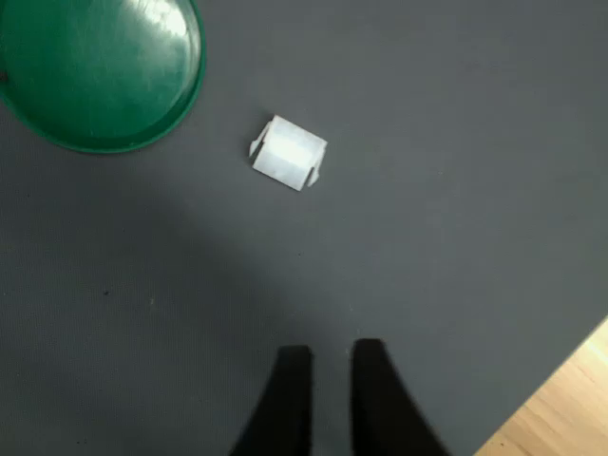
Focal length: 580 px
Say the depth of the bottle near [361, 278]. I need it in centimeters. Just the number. not in frame
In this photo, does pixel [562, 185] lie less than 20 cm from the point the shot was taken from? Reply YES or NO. NO
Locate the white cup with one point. not in the image
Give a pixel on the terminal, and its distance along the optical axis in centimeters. [288, 152], 24.3 cm
